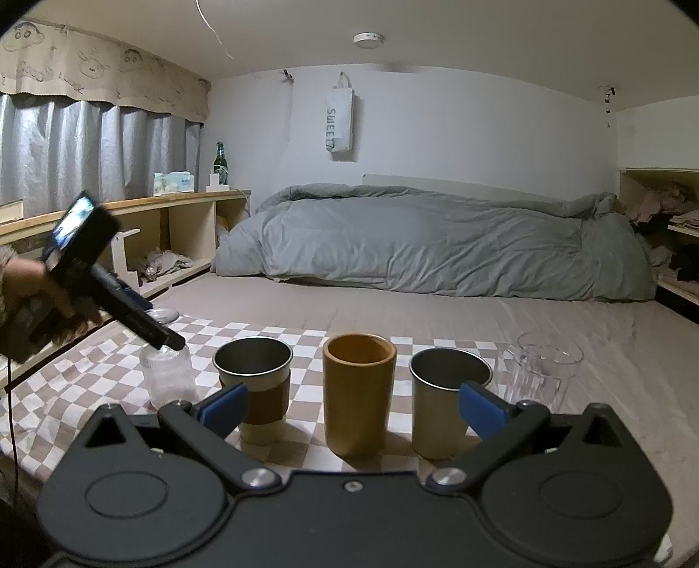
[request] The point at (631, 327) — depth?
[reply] It's about 0.801 m away.
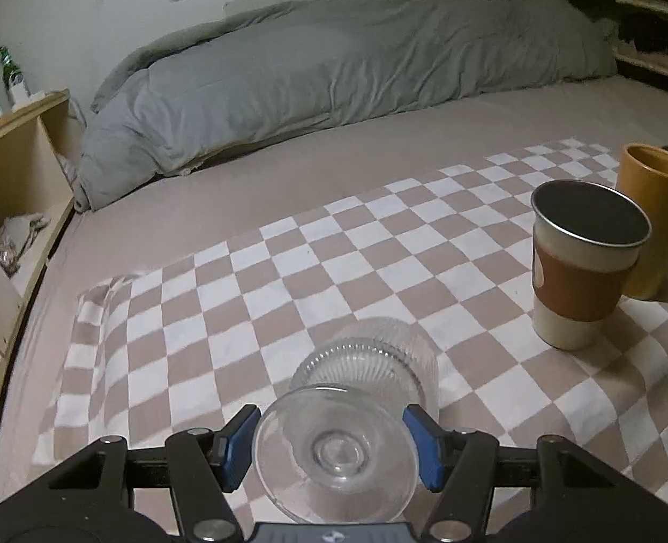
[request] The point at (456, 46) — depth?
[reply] It's about 1.076 m away.
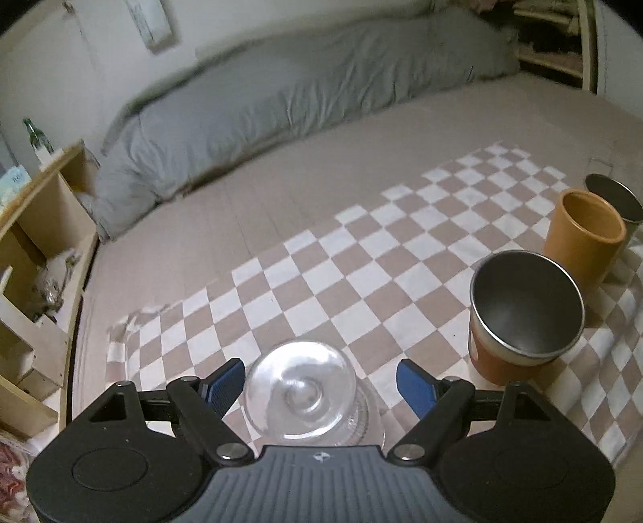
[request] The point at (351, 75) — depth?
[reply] It's about 0.828 m away.
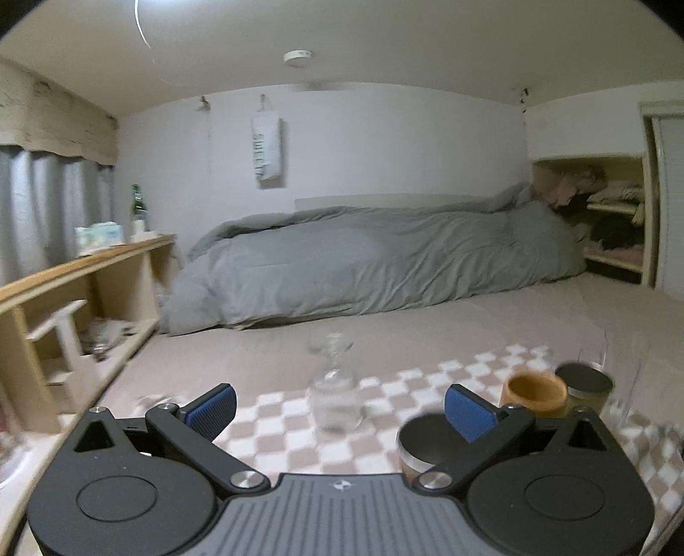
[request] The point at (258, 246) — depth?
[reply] It's about 1.143 m away.
